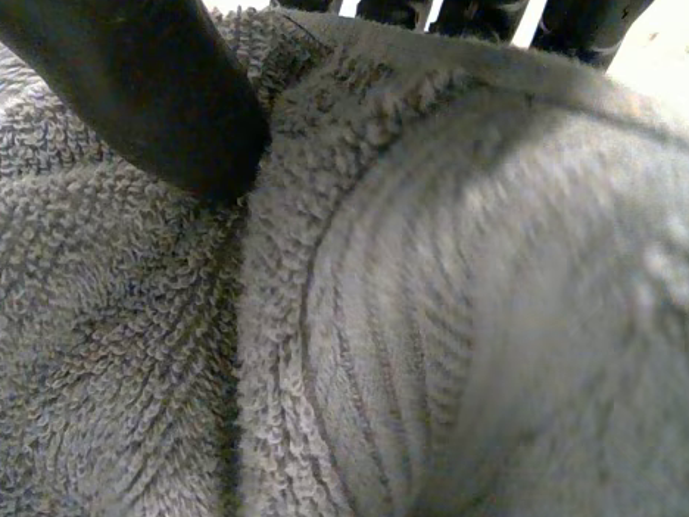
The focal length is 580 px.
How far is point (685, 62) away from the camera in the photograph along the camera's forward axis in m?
0.58

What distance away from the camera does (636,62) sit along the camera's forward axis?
0.60 m

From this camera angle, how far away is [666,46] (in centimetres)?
58.6

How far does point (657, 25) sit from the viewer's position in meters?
0.59
